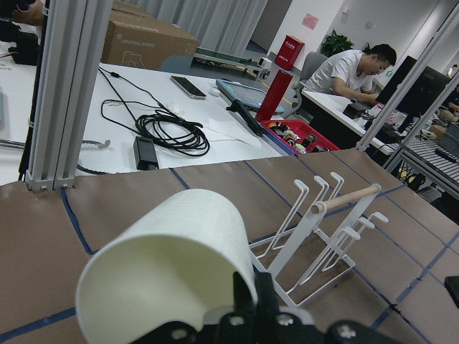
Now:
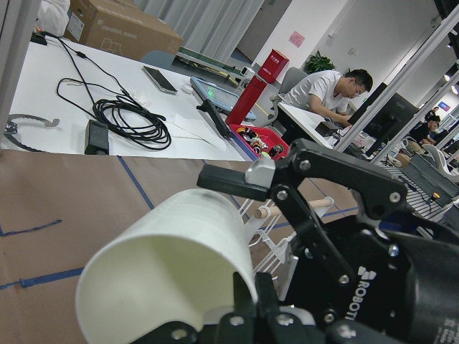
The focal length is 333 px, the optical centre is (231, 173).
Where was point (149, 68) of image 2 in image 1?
[176, 77]
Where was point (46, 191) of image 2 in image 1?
[118, 209]
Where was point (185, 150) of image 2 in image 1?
[224, 153]
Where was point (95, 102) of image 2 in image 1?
[136, 118]
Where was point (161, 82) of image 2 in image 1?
[190, 89]
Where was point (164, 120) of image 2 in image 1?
[201, 127]
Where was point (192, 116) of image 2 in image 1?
[224, 118]
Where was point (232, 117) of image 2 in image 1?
[262, 113]
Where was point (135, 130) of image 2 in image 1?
[176, 140]
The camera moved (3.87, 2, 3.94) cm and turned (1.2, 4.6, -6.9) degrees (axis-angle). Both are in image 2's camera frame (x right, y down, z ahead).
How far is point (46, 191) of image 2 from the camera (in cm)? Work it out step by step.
Match in image 1: (118, 209)
Lens distortion: small
Without the rotation = (118, 209) rotated by (-1.2, -4.6, 6.9) degrees = (83, 201)
Parallax in x = 83 - 46 = 37 px
Pixels from centre = 83 - 231 = -148 px
Depth = (focal length * move right - pixels from centre * move ahead) / parallax = (333 * 3.87 - (-148) * 3.94) / 37 = (1288.71 - (-583.12)) / 37 = 1871.83 / 37 = 50.6 cm
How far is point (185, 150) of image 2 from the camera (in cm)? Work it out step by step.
Match in image 1: (224, 153)
Lens distortion: small
Without the rotation = (224, 153) rotated by (-1.2, -4.6, 6.9) degrees = (199, 158)
Parallax in x = 199 - 185 = 14 px
Pixels from centre = 199 - 231 = -32 px
Depth = (focal length * move right - pixels from centre * move ahead) / parallax = (333 * 3.87 - (-32) * 3.94) / 14 = (1288.71 - (-126.08)) / 14 = 1414.79 / 14 = 101.1 cm
